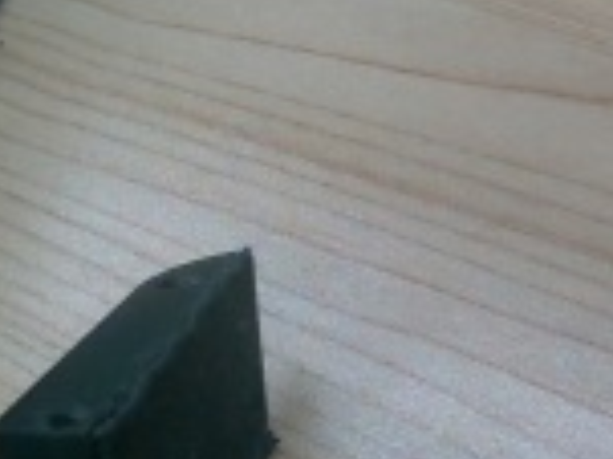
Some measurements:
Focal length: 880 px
1. Give the depth of point (460, 132) relative to the camera.
0.127 m
2. Which of point (546, 322) or point (334, 103) is the shorter distance from the camera?
Point (546, 322)
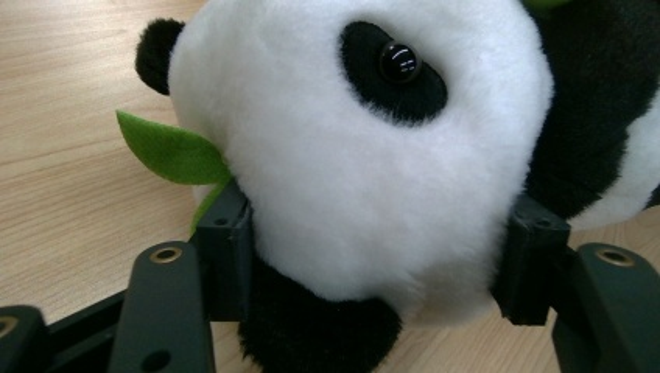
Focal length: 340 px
3. Give the depth of point (424, 339) relative to the camera.
0.145 m
4. Which of point (307, 252) or point (498, 347) is the shorter distance from the camera?
Point (307, 252)
